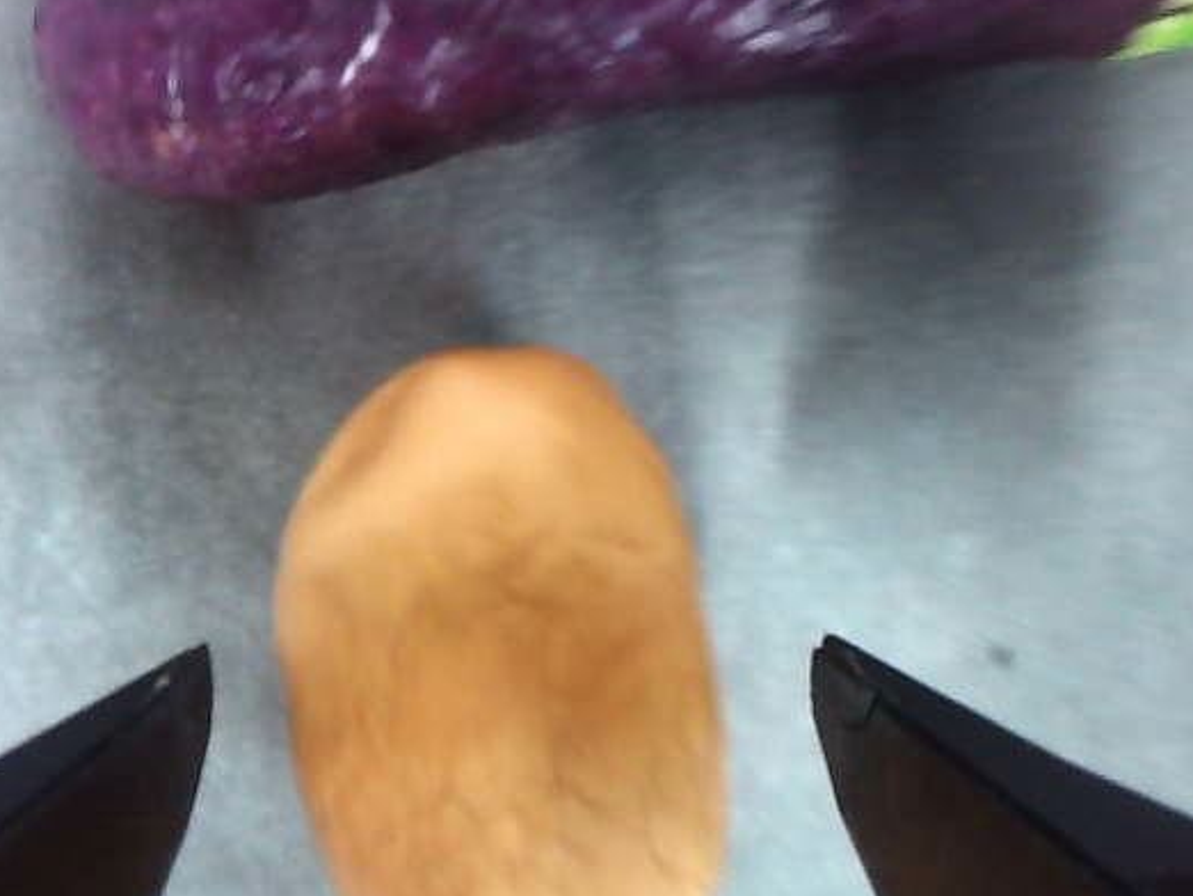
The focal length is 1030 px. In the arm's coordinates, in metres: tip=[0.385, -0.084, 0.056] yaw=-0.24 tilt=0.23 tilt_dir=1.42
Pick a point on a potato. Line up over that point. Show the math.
Potato: at (499, 682)
Spot straight below the gripper: (514, 675)
Gap right in the picture ≈ -0.002 m
Gap up in the picture ≈ 0.004 m
Picture right, in the arm's axes = (cos(yaw), sin(yaw)) = (cos(-0.24), sin(-0.24)) = (0.971, -0.238)
Picture up, in the arm's axes = (-sin(yaw), cos(yaw)) = (0.238, 0.971)
Move = gap right · picture right + gap up · picture up = -0.002 · (0.971, -0.238) + 0.004 · (0.238, 0.971) = (-0.001, 0.004) m
New position = tip + move = (0.385, -0.084) + (-0.001, 0.004) = (0.384, -0.080) m
Distance to move = √((-0.001)² + 0.004²) = 0.004 m
Lined up already (within 0.02 m)? 0.004 < 0.02, so yes
